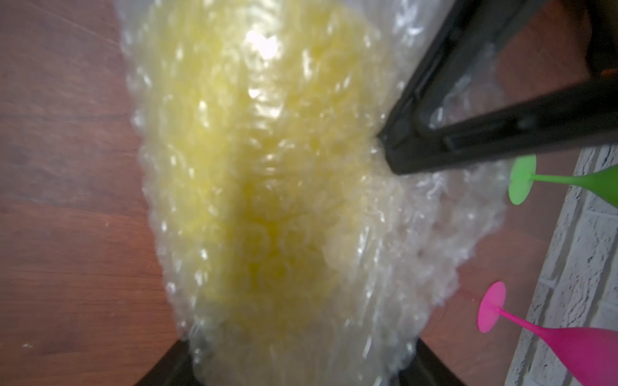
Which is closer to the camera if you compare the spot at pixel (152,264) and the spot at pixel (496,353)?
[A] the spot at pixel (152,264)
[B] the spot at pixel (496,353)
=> [A] the spot at pixel (152,264)
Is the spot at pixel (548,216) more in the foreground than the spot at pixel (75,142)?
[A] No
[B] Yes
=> [A] No
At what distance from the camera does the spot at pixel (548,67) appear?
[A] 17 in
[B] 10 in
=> [B] 10 in
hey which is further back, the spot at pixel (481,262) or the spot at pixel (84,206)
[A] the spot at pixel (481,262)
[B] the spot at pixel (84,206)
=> [A] the spot at pixel (481,262)
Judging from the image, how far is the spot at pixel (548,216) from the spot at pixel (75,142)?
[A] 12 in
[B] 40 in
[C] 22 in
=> [C] 22 in
